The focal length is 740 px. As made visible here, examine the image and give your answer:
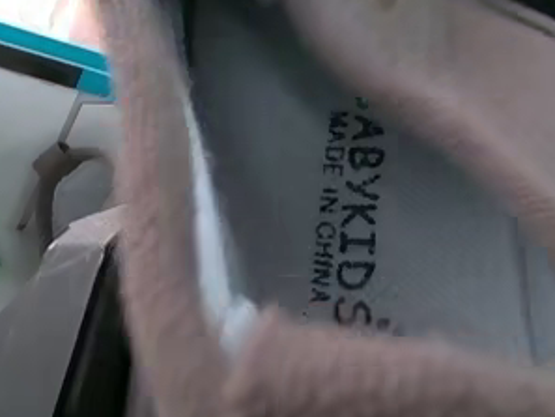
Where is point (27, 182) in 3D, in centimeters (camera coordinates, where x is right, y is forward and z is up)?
(-10.4, 30.7, 1.1)

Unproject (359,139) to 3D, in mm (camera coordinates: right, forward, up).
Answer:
(10, 89, 8)

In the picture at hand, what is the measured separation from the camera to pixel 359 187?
9.0 centimetres

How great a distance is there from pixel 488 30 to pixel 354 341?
46 millimetres

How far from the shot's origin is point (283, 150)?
0.089 m

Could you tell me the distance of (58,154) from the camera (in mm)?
304

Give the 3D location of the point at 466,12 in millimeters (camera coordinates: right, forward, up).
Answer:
(23, 90, 24)

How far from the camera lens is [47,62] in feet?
0.915

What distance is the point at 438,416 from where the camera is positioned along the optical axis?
0.187 feet

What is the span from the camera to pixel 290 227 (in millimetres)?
88

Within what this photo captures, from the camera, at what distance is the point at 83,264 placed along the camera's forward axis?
0.082 metres

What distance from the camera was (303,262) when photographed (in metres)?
0.087

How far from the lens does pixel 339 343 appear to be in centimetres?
6.3
